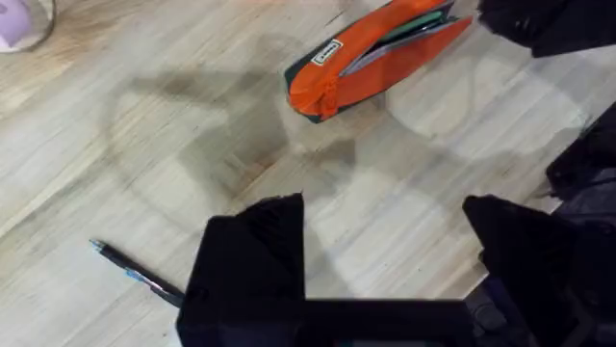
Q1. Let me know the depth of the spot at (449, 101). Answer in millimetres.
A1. It's 498 mm away.

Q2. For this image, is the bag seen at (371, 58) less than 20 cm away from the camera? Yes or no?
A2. no

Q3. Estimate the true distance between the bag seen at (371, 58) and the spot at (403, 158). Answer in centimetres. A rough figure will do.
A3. Looks like 17 cm.

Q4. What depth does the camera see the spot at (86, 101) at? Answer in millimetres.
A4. I'd say 392 mm.

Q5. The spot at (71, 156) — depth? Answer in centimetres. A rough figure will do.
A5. Approximately 40 cm.

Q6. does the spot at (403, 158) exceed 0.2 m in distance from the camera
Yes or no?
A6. yes

